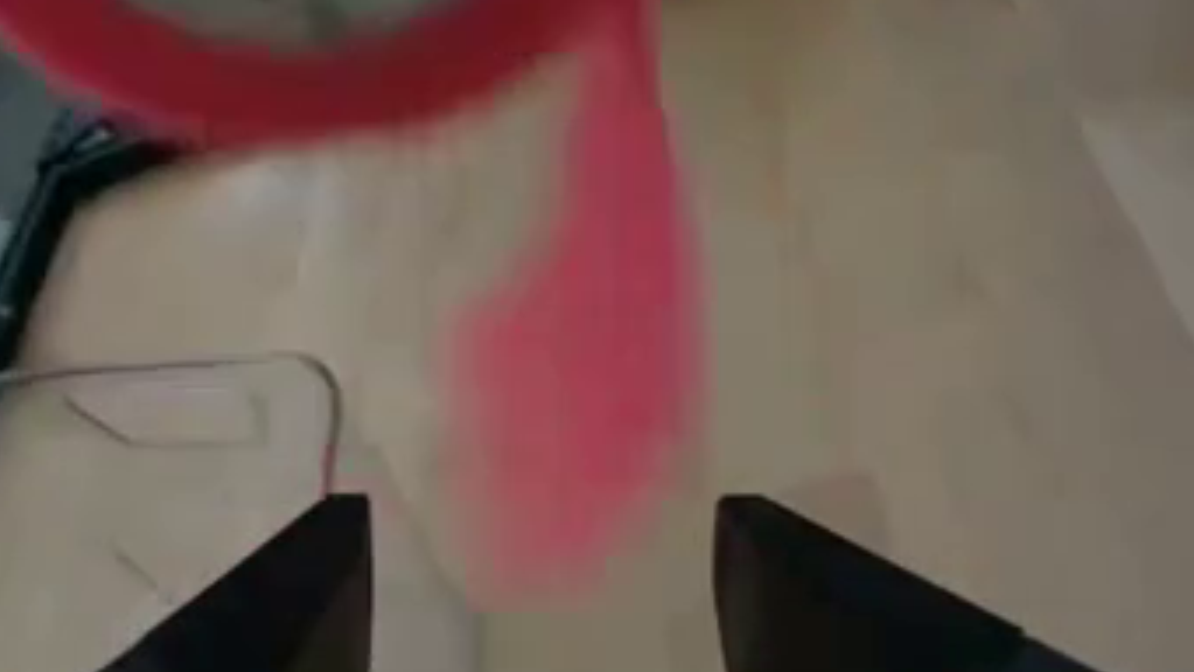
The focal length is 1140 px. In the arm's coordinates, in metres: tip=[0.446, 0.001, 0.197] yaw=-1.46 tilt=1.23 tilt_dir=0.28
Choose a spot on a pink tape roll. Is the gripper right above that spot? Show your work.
Pink tape roll: at (488, 19)
Going straight down, the gripper lands at: (549, 553)
Error right in the picture ≈ 0.017 m (measured in the arm's xy plane; from this camera angle, the point appears left of the landing spot)
Error up in the picture ≈ -0.002 m
Picture right, in the arm's axes = (cos(yaw), sin(yaw)) = (cos(-1.46), sin(-1.46)) = (0.111, -0.994)
Picture up, in the arm's axes = (-sin(yaw), cos(yaw)) = (0.994, 0.111)
Move = error right × picture right + error up × picture up = 0.017 × (0.111, -0.994) + (-0.002) × (0.994, 0.111) = (0.000, -0.017) m
Target = tip + move = (0.446, 0.001) + (0.000, -0.017) = (0.446, -0.016) m
Distance to move = √(0.000² + (-0.017)²) = 0.017 m
Lined up (within 0.02 m)? 0.017 < 0.02, so yes
